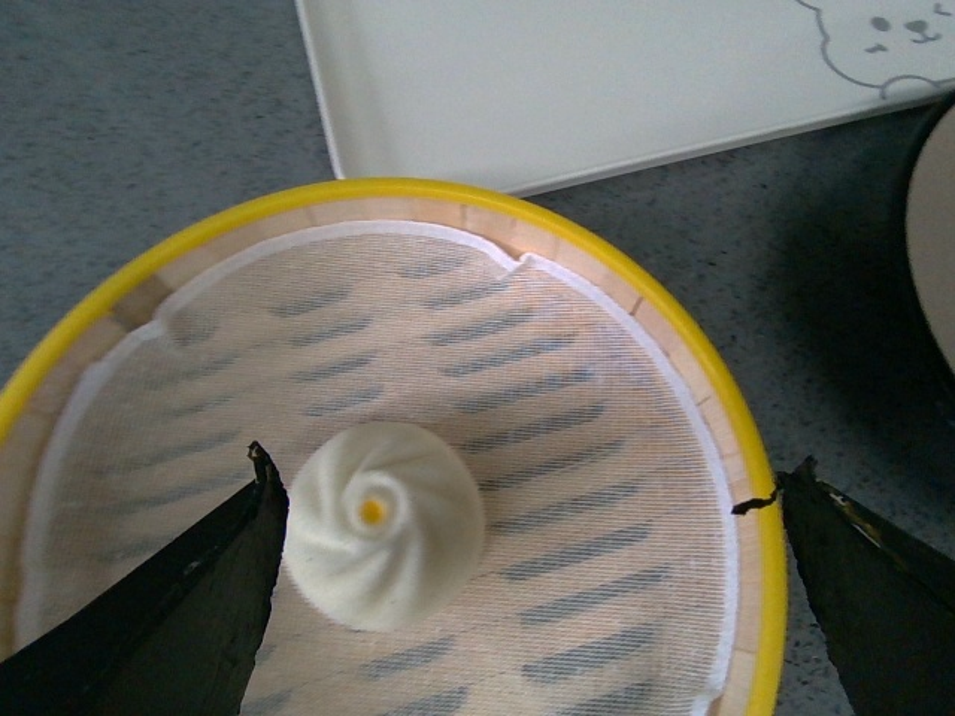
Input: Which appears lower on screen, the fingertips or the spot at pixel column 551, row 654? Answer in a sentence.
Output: In the image, the spot at pixel column 551, row 654 appears lower than the fingertips.
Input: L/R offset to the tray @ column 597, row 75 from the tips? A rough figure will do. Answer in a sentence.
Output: The left/right displacement of the tray @ column 597, row 75 relative to the tool tip is 2 in to the right.
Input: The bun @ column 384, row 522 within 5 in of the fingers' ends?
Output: yes
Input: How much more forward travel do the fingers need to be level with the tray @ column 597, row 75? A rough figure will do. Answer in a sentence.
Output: The along-axis distance from the fingertips to the tray @ column 597, row 75 works out to 10 in.
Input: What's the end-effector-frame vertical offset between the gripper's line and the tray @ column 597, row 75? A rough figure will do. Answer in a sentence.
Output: Aligning the fingers with the tray @ column 597, row 75, as seen in the wrist camera, takes a vertical move of 2 in up.
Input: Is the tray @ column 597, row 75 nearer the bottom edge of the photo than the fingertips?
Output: No.
